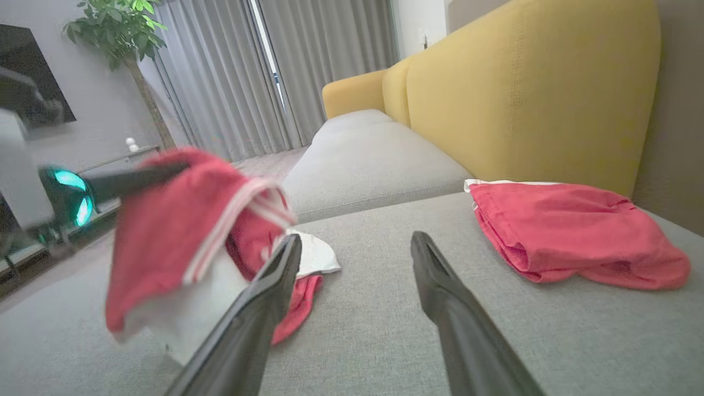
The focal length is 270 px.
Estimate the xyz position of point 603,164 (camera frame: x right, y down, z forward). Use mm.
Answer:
(521, -114, 544)

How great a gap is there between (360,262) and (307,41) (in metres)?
3.697

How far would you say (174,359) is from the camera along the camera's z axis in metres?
0.247

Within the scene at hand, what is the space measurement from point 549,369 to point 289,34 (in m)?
3.923

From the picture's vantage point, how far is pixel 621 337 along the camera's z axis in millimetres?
186

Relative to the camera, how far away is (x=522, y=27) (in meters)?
0.475

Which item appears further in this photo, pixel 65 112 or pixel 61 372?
pixel 65 112

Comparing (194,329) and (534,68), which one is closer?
(194,329)

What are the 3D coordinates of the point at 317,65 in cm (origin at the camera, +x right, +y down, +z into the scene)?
(-42.8, -191.6, 335.2)

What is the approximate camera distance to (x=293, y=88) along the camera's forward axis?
346.2 cm

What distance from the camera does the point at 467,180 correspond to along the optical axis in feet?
1.153

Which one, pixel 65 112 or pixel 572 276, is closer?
pixel 572 276

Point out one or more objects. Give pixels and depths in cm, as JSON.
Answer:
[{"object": "yellow backrest", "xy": [527, 93], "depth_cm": 49.9}, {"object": "garment", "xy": [165, 236], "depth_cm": 21.1}]

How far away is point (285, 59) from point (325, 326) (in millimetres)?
3801

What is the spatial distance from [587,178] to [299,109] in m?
3.520

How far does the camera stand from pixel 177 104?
3532 millimetres

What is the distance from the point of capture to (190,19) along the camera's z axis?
10.318ft

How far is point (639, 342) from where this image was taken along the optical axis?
0.589ft
